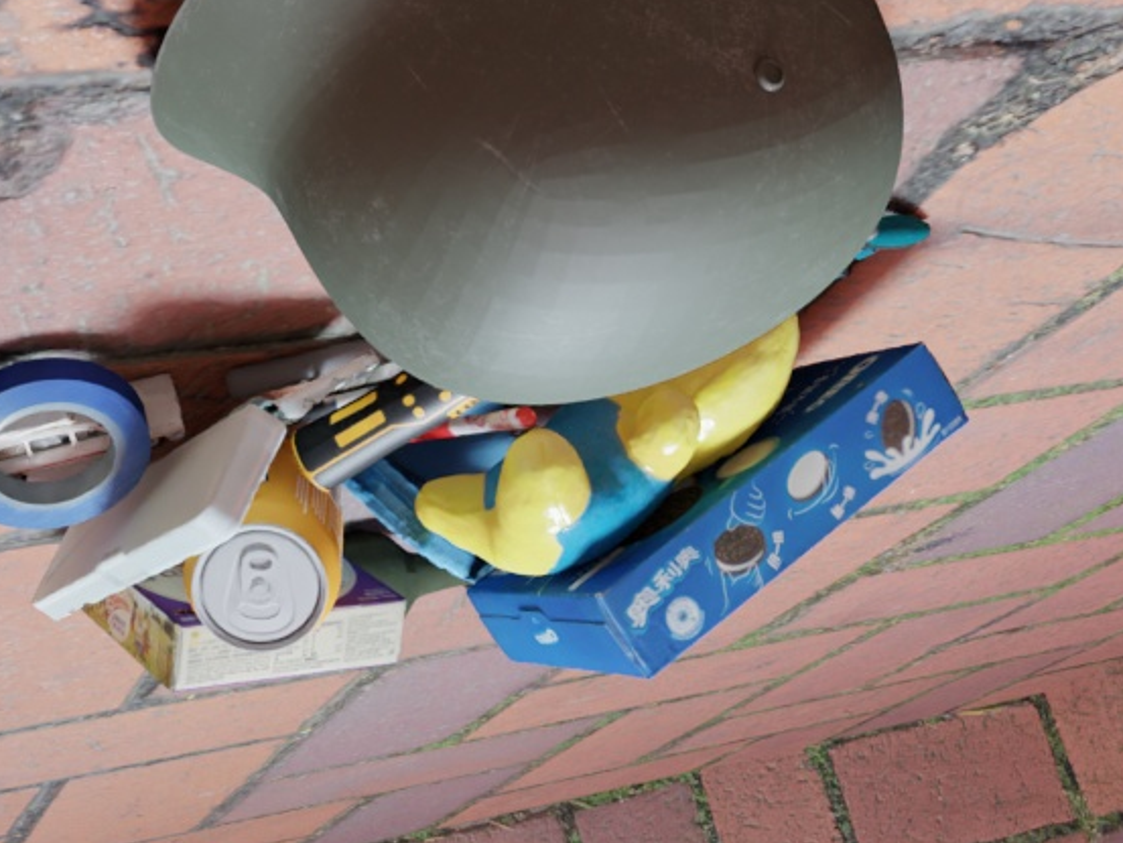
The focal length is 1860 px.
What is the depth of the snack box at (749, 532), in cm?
103.8
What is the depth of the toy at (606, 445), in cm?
97.7
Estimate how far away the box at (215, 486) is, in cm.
91.6
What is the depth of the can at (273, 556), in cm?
97.6
